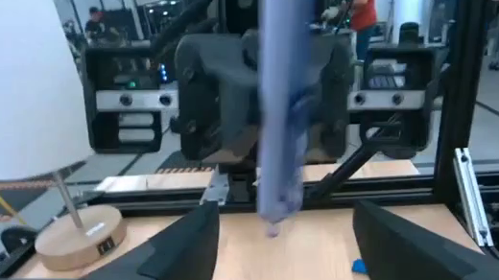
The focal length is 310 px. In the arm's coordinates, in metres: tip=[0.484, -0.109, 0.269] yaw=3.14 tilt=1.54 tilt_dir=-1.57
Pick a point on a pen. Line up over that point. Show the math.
Pen: pixel (280, 111)
Where the gripper would land: below the picture
Gap right in the picture ≈ 0.000 m
Gap up in the picture ≈ -0.011 m, after correcting for the viewing angle (in raw pixels, the point is above the landing spot)
Picture right, in the arm's axes = (cos(yaw), sin(yaw)) = (cos(3.14), sin(3.14)) = (-1.000, 0.002)
Picture up, in the arm's axes = (-sin(yaw), cos(yaw)) = (-0.002, -1.000)
Move = gap right × picture right + gap up × picture up = 0.000 × (-1.000, 0.002) + (-0.011) × (-0.002, -1.000) = (0.000, 0.011) m
Target = tip + move = (0.484, -0.109) + (0.000, 0.011) = (0.484, -0.098) m
Distance to move = √(0.000² + 0.011²) = 0.011 m
Lined up to begin with (within 0.02 m)? 0.011 < 0.02, so yes
